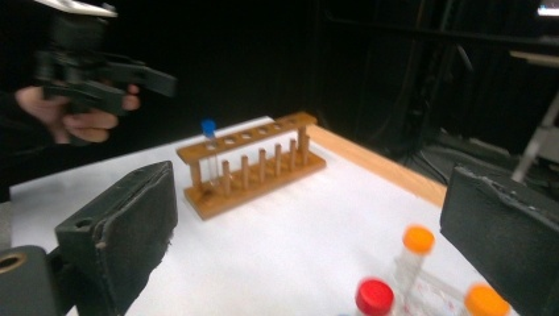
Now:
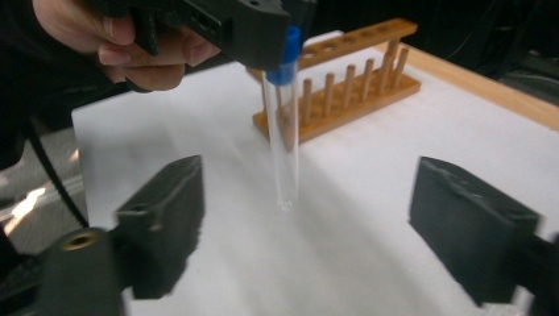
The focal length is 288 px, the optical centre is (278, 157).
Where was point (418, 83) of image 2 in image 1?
[324, 161]
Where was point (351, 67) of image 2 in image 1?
[262, 150]
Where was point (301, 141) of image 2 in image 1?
[223, 211]
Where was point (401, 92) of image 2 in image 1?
[309, 169]
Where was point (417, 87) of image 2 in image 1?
[323, 164]
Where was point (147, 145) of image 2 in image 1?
hidden
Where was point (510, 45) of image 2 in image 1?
[422, 125]
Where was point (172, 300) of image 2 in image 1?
out of view
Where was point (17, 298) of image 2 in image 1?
on the gripper
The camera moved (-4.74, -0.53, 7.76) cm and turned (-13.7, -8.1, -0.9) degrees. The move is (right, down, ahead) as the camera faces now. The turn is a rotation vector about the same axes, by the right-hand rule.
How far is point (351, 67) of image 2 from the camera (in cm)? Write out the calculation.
Match in image 1: (262, 150)
Lens distortion: small
With the camera's turn undone = (262, 150) rotated by (13.7, 8.1, 0.9) degrees = (304, 79)
Shift in x = 304 - 351 = -47 px
Pixels from centre = 304 - 278 = 26 px
Depth = (focal length · move right - pixels from centre · move ahead) / shift = (288 · (-4.74) - 26 · 7.76) / (-47) = (-1365.12 - 201.76) / (-47) = -1566.88 / (-47) = 33.3 cm
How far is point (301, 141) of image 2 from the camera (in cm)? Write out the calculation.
Match in image 1: (223, 211)
Lens distortion: small
With the camera's turn undone = (223, 211) rotated by (13.7, 8.1, 0.9) degrees = (265, 141)
Shift in x = 265 - 301 = -36 px
Pixels from centre = 265 - 278 = -13 px
Depth = (focal length · move right - pixels from centre · move ahead) / shift = (288 · (-4.74) - (-13) · 7.76) / (-36) = (-1365.12 - (-100.88)) / (-36) = -1264.24 / (-36) = 35.1 cm
